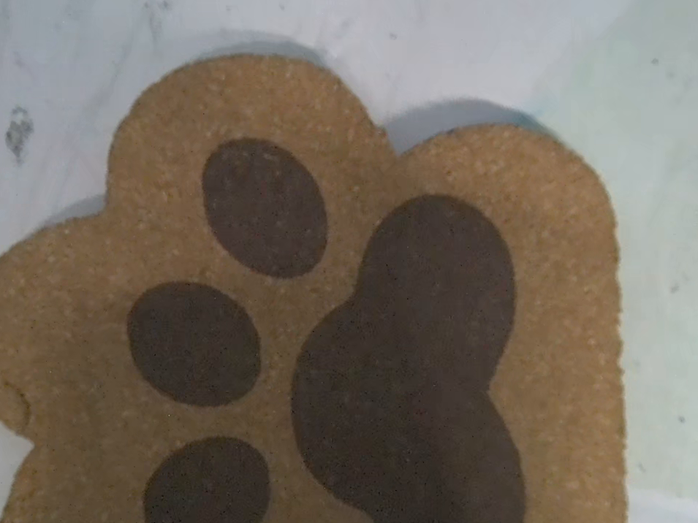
Query: what is distance of point (431,473) to the camera
Result: 97 millimetres
Query: Point (1,459) or point (609,36): which one is farther away from the camera?
Result: point (609,36)
Query: In the actual world, point (432,269) is how far from point (211,456)?
Result: 54 millimetres
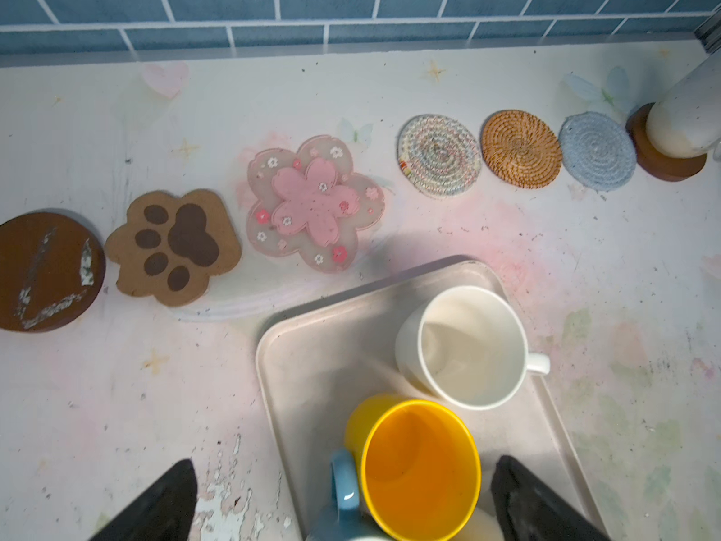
Query: what is distance of point (189,520) to the camera
Result: 80 millimetres
Query: Point (93,158) or point (351,93): which one is farther away from the camera?
Result: point (351,93)
Query: In the actual world, point (93,158) is how far from point (199,263)?
Result: 158 millimetres
